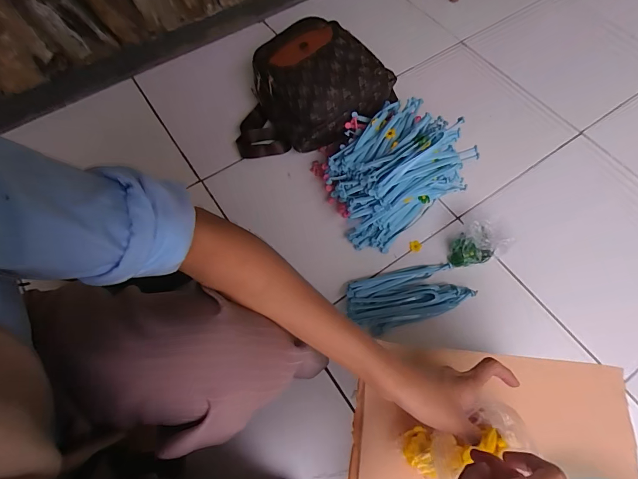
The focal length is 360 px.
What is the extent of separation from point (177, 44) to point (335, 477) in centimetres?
99.0

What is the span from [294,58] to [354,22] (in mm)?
431

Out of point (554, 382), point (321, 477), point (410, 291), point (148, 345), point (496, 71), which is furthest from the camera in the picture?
point (496, 71)

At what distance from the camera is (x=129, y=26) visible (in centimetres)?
82.0

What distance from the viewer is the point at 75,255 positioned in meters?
0.224

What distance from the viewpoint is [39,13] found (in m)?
0.729

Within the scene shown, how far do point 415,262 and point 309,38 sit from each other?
0.505 m

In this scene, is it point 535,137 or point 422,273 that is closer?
point 422,273

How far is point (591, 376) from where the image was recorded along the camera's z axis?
38.9 cm

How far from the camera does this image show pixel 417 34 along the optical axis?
1.064 metres

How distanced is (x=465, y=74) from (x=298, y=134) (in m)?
0.469

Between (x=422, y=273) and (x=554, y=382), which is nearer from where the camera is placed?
(x=554, y=382)

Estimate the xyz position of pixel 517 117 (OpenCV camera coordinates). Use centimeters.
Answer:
(47.0, -28.9, 86.4)

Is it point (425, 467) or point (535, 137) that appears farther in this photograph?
point (535, 137)

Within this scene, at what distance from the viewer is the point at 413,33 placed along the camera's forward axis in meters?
1.065

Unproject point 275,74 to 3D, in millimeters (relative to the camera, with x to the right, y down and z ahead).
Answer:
(-88, -337, 744)

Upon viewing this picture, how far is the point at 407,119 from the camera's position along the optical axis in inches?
28.06

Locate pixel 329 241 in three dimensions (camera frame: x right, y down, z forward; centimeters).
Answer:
(2.1, 0.4, 75.2)

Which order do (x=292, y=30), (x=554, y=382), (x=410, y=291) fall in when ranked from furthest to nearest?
(x=292, y=30), (x=410, y=291), (x=554, y=382)

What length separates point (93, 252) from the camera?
0.761ft

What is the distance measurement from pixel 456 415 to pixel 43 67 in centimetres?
100.3

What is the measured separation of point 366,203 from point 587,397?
0.424m

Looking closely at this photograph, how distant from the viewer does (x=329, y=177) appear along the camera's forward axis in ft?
2.413
